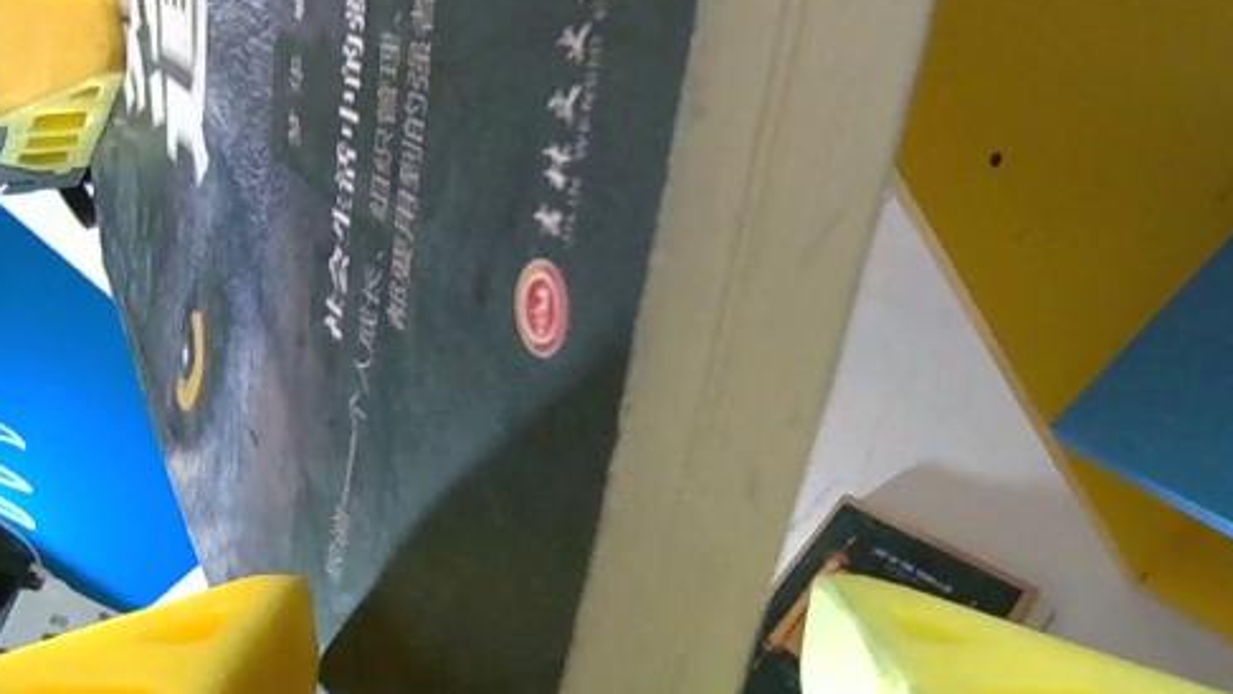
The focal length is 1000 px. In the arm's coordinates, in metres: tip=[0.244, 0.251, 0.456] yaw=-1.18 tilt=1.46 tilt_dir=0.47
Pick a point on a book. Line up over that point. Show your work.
Book: pixel (459, 110)
Spot straight below the gripper: (561, 624)
Offset right in the image: about 0.023 m (as if seen from straight overhead; perspective puts the point's pixel left of the landing spot)
Offset up in the image: about 0.005 m
Image right, in the arm's axes = (cos(yaw), sin(yaw)) = (cos(-1.18), sin(-1.18)) = (0.381, -0.925)
Image up, in the arm's axes = (-sin(yaw), cos(yaw)) = (0.925, 0.381)
Move = offset right * image right + offset up * image up = 0.023 * (0.381, -0.925) + 0.005 * (0.925, 0.381) = (0.013, -0.019) m
Target = tip + move = (0.244, 0.251) + (0.013, -0.019) = (0.257, 0.232) m
Length of the move = sqrt(0.013^2 + (-0.019)^2) = 0.023 m
Lined up before the move (within 0.02 m)? 0.023 >= 0.02, so no
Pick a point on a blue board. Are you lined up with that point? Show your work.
Blue board: pixel (1229, 409)
Spot straight below the gripper: (561, 624)
Offset right in the image: about 0.111 m
Offset up in the image: about 0.230 m
Image right, in the arm's axes = (cos(yaw), sin(yaw)) = (cos(-1.18), sin(-1.18)) = (0.381, -0.925)
Image up, in the arm's axes = (-sin(yaw), cos(yaw)) = (0.925, 0.381)
Move = offset right * image right + offset up * image up = 0.111 * (0.381, -0.925) + 0.230 * (0.925, 0.381) = (0.255, -0.015) m
Target = tip + move = (0.244, 0.251) + (0.255, -0.015) = (0.499, 0.236) m
Length of the move = sqrt(0.255^2 + (-0.015)^2) = 0.255 m
Lined up (within 0.02 m)? 0.255 >= 0.02, so no
